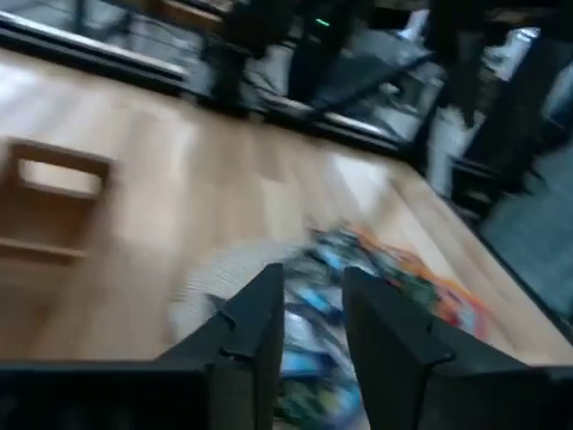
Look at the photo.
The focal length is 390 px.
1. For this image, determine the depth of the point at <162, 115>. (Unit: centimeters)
Roughly 53.5 cm.
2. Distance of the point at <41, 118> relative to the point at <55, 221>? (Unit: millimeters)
That's roughly 206 mm.
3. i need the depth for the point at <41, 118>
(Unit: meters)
The point at <41, 118> sits about 0.415 m away.
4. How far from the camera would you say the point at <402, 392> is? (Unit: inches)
About 2.7 in.
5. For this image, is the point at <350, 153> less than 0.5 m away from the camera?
no
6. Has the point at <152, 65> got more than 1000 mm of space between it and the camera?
no
